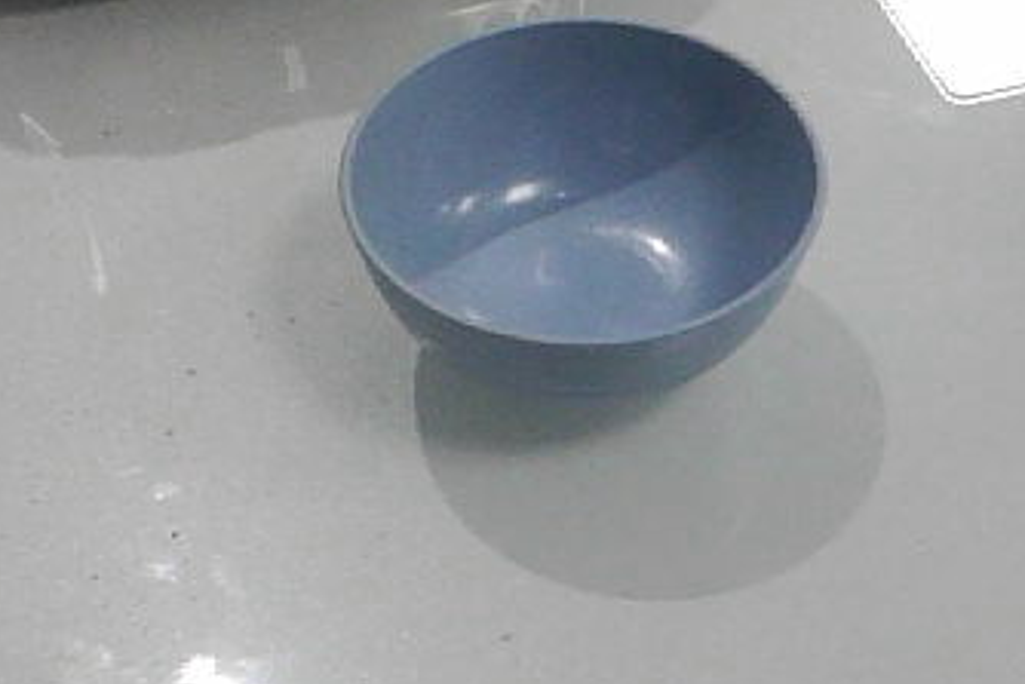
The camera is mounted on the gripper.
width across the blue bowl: 13.0 cm
